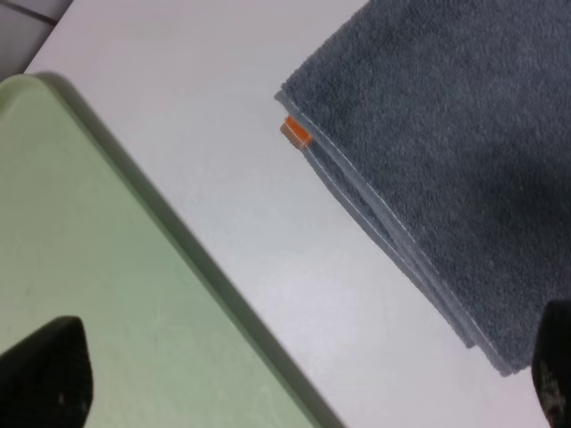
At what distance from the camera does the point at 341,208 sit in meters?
0.29

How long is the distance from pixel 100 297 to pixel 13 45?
17.4cm

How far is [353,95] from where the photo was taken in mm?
269

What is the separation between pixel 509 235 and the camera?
0.25 m

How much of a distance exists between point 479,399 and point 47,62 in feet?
1.09

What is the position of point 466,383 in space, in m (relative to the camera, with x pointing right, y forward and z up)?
(0.088, 0.274, -0.083)

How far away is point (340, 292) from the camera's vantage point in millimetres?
295

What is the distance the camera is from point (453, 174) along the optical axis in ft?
0.85

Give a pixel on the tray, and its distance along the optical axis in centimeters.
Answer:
(108, 268), 34.6 centimeters

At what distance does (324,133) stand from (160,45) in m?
0.13

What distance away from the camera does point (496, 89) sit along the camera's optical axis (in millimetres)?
252

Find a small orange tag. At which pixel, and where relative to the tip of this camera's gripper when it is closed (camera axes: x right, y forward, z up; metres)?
(295, 133), offset (-0.001, 0.170, 0.076)

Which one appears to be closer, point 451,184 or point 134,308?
point 451,184

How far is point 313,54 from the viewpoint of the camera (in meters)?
0.27

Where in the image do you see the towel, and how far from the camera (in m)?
(445, 152), 0.260 m

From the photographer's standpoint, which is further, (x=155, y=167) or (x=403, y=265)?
(x=155, y=167)

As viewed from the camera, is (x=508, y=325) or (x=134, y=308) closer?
(x=508, y=325)

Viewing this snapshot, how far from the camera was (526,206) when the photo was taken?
0.25 m

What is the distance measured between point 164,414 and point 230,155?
16.3cm

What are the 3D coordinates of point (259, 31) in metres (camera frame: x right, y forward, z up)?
(-0.018, 0.307, 0.105)
